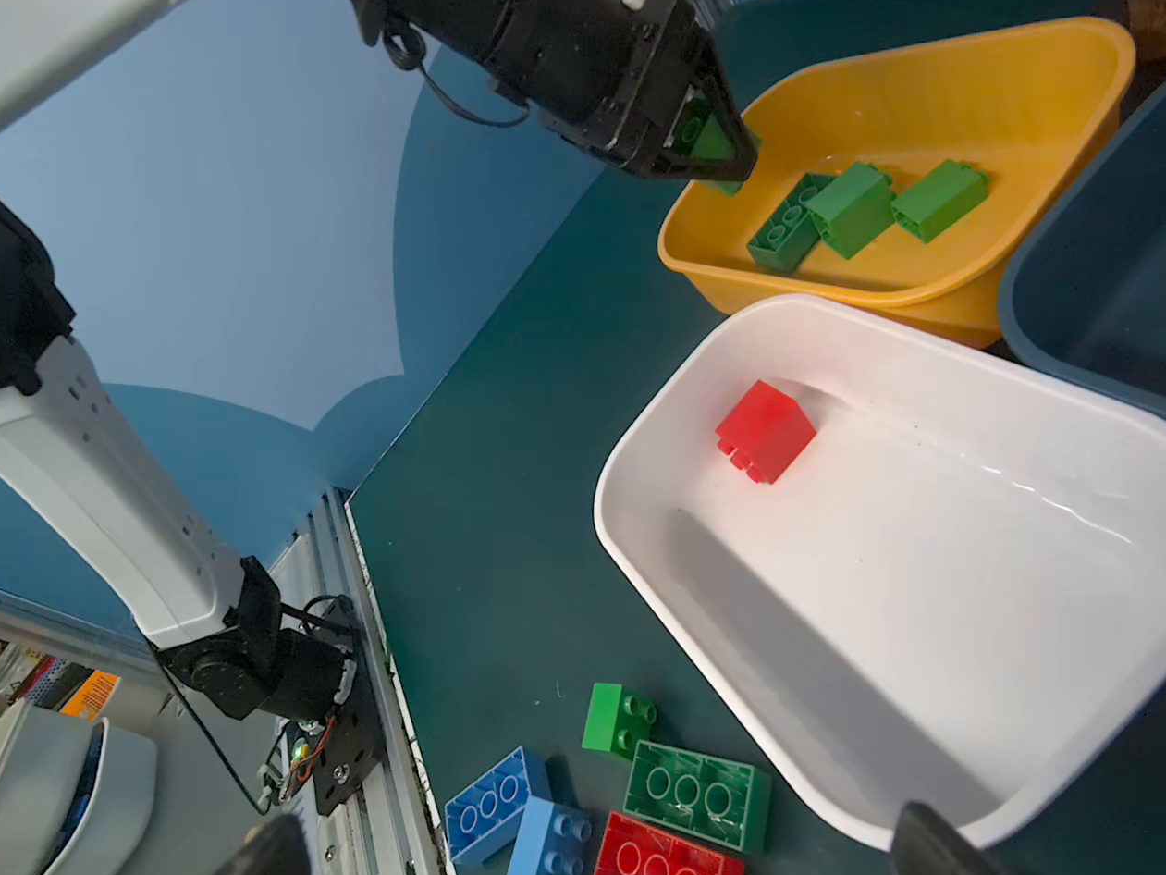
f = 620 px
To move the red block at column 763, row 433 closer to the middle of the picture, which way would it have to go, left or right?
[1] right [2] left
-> [2]
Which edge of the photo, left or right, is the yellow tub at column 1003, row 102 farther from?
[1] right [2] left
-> [2]
